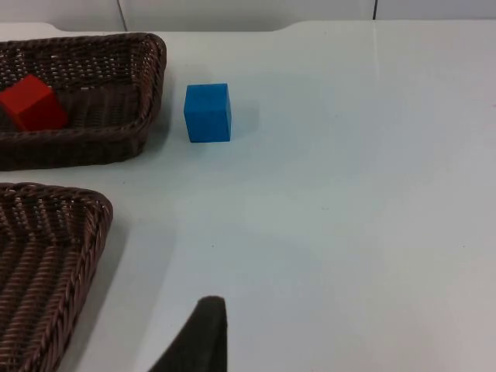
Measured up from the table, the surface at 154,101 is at 3 inches.
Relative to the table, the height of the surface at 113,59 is 2 inches.
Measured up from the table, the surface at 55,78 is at 1 inch.
